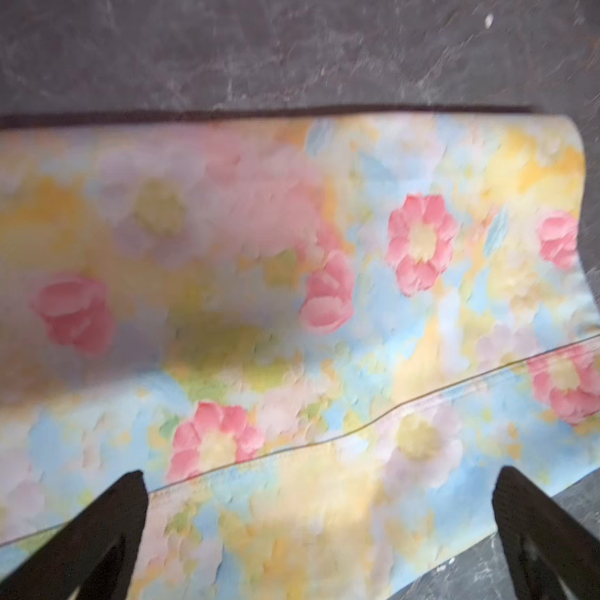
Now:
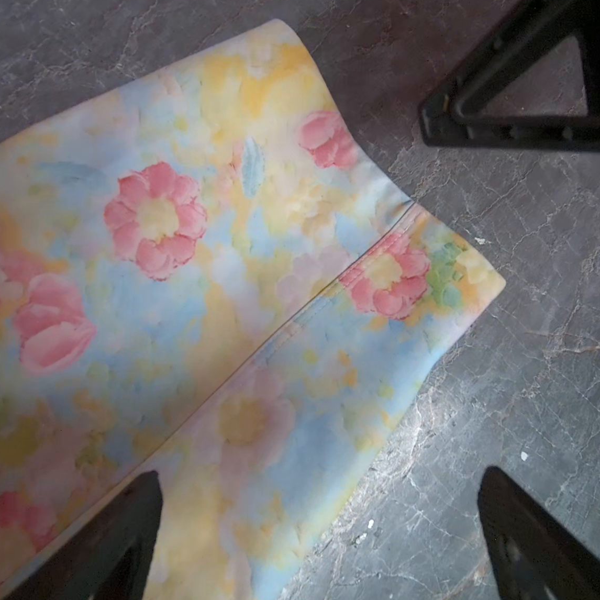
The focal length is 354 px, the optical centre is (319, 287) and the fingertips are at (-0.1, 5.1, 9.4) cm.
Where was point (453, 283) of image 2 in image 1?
out of view
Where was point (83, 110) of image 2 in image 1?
[404, 121]
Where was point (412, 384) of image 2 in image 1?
[562, 481]
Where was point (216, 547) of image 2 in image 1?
[364, 528]
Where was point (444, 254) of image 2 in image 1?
out of view
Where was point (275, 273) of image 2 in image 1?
[478, 329]
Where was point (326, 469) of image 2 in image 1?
[476, 513]
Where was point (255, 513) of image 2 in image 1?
[410, 519]
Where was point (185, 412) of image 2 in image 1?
[380, 410]
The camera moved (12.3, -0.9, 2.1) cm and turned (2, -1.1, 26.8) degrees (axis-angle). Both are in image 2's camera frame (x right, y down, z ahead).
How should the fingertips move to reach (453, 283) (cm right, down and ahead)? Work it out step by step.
Match in image 1: out of view, so can't triangulate
Estimated depth ~ 17.6 cm
Right of the camera = (x - centre x) * depth / focal length = (453 - 319) * 17.6 / 354 = 6.7 cm
Down from the camera = (y - centre y) * depth / focal length = (283 - 287) * 17.6 / 354 = -0.2 cm
Offset = (right, down, depth) - fingertips = (6.7, -0.2, 17.6) - (-0.1, 5.1, 9.4) = (6.8, -5.3, 8.2) cm
Would the fingertips close on that exact spot? no
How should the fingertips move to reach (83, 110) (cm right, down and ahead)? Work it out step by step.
Match in image 1: (404, 121)
Lens distortion: small
Without the rotation = (404, 121) rotated by (-2, 1.1, -26.8) degrees = (329, 113)
Disparity in x = 329 - 83 = 246 px
Pixels from centre = 329 - 319 = 10 px
Depth = (focal length * move right - pixels from centre * move ahead) / disparity = (354 * 12.3 - 10 * 2.1) / 246 = (4354.2 - 21) / 246 = 4333.2 / 246 = 17.6 cm
Right of the camera ~ -11.8 cm
Down from the camera ~ -8.3 cm
Offset = (right, down, depth) - fingertips = (-11.8, -8.3, 17.6) - (-0.1, 5.1, 9.4) = (-11.7, -13.4, 8.2) cm
Would the fingertips close on that exact spot? no
